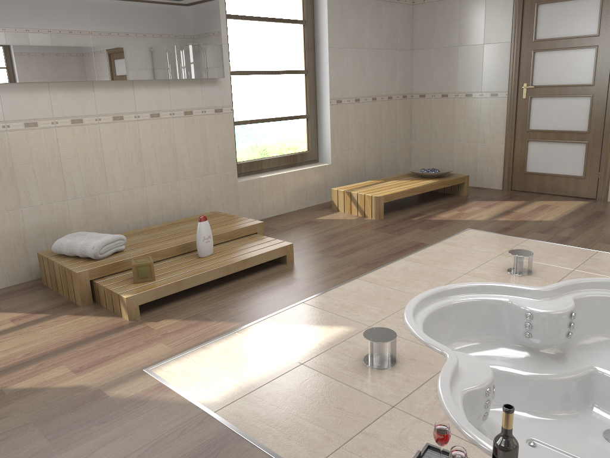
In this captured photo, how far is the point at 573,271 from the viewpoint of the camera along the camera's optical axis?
3.40 m

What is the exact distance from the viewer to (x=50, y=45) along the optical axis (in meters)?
3.39

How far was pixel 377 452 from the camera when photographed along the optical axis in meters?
1.81

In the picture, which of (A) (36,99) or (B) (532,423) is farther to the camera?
(A) (36,99)

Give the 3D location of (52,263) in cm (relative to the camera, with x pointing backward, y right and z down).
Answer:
(-332, -159, 22)

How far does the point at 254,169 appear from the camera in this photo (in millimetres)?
5090

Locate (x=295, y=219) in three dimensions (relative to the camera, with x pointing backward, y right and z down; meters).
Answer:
(-4.98, -0.09, -0.09)

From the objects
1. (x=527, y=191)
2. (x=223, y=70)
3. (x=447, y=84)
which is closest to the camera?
(x=223, y=70)

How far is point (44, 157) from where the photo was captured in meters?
3.55

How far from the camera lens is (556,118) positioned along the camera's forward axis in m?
5.40

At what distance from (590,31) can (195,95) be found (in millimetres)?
3764

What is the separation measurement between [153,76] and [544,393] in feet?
11.0

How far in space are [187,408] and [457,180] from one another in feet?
13.8

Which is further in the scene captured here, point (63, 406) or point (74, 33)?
point (74, 33)

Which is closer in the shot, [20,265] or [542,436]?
[542,436]

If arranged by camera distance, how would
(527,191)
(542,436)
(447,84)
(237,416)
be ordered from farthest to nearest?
1. (447,84)
2. (527,191)
3. (542,436)
4. (237,416)

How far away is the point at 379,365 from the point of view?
235 cm

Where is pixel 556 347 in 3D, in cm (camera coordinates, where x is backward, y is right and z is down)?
(-311, 148, 70)

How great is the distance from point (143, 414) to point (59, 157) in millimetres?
2233

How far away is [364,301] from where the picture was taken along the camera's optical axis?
3054 mm

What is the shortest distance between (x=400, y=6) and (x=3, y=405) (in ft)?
18.3

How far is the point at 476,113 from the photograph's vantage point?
19.5 ft

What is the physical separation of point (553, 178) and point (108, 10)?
4.49 metres
